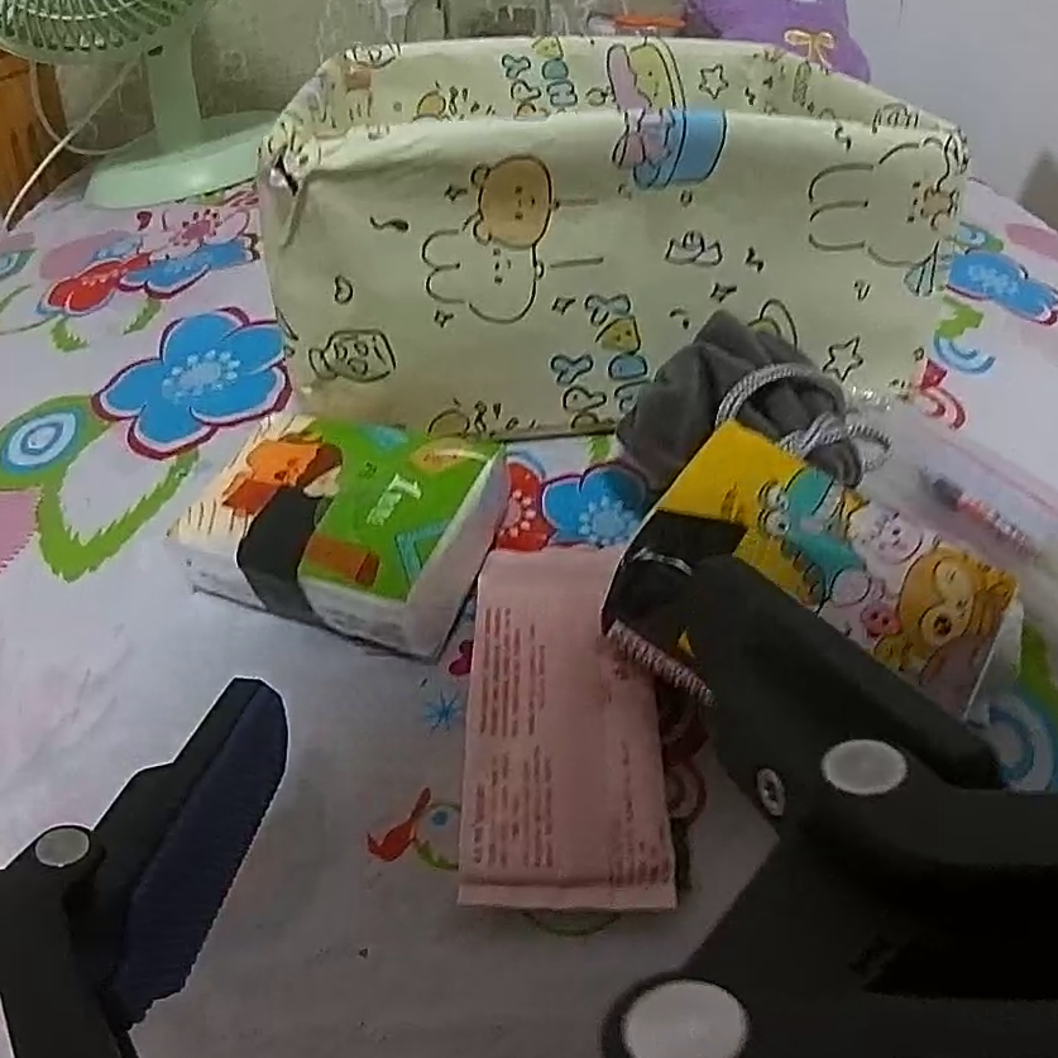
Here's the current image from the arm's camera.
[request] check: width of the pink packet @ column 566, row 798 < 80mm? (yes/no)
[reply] Yes.
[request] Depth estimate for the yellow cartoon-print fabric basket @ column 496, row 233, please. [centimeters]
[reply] 18.5
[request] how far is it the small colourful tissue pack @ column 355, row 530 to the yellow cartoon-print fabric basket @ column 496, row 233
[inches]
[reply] 3.1
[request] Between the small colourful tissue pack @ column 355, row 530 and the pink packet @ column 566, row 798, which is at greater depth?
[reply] small colourful tissue pack
